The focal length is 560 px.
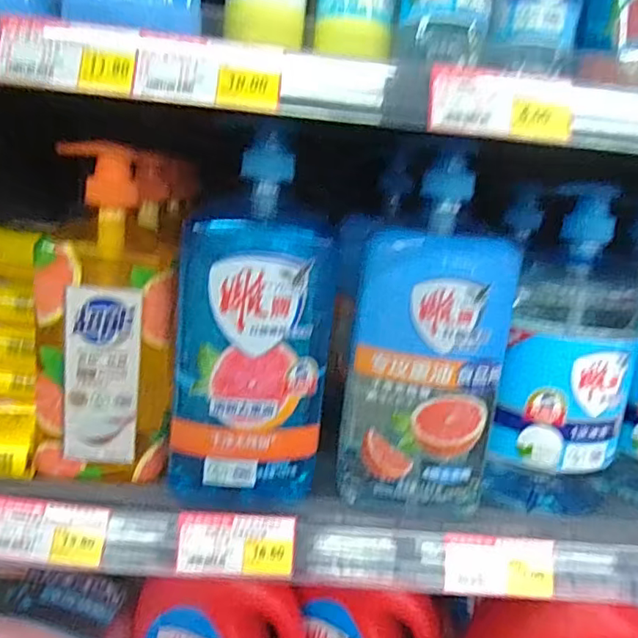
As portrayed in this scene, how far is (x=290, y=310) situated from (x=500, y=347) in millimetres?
145

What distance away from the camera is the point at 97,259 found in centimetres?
39.0

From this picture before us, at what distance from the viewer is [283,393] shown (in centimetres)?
37.8

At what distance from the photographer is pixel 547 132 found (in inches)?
12.28

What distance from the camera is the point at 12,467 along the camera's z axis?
1.301ft

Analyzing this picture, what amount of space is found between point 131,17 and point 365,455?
1.075 feet

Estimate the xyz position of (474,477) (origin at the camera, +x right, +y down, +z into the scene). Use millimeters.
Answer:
(111, 113, 401)

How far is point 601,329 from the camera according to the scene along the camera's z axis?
425 millimetres

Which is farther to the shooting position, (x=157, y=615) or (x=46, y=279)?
(x=157, y=615)

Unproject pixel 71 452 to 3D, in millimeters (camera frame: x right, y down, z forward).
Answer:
(-175, 95, 399)

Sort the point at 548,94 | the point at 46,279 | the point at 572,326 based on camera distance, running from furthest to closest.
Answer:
1. the point at 572,326
2. the point at 46,279
3. the point at 548,94

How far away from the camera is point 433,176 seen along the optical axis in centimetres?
38.9

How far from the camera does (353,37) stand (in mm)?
389

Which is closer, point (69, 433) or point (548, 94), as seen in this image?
point (548, 94)

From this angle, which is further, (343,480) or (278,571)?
(343,480)

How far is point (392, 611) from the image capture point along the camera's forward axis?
0.558 meters

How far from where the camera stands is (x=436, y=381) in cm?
37.6

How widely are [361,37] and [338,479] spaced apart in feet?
1.051

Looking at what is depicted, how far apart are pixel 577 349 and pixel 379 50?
0.829 ft

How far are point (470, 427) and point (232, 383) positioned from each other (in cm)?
16.4

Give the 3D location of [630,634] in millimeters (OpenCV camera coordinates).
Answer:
(274, 277, 495)

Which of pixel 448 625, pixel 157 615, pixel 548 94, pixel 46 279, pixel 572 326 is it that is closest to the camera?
pixel 548 94
